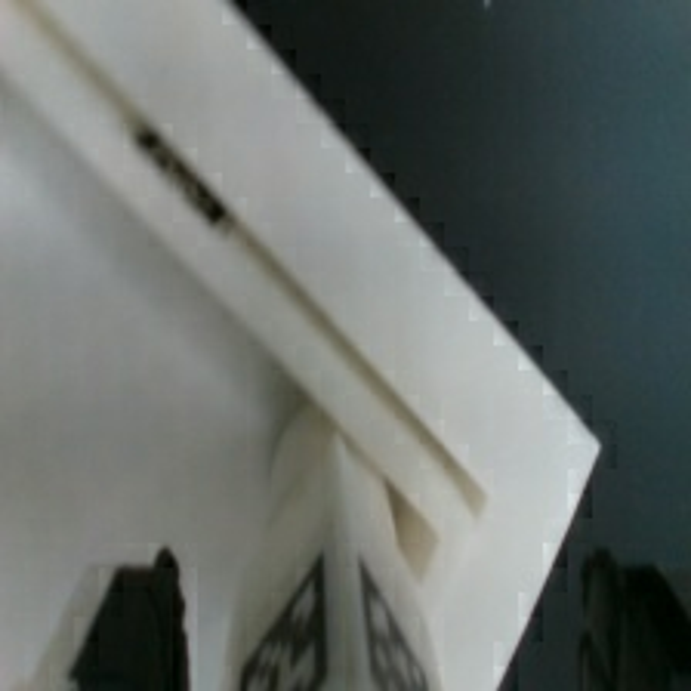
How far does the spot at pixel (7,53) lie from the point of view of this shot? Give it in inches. 3.6 inches
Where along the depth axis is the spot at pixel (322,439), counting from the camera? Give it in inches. 4.5 inches
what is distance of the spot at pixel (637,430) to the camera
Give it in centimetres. 14.6 centimetres
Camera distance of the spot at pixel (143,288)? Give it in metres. 0.128 metres
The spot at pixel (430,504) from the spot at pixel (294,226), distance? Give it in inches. 1.9 inches
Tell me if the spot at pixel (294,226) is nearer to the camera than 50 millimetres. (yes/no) no
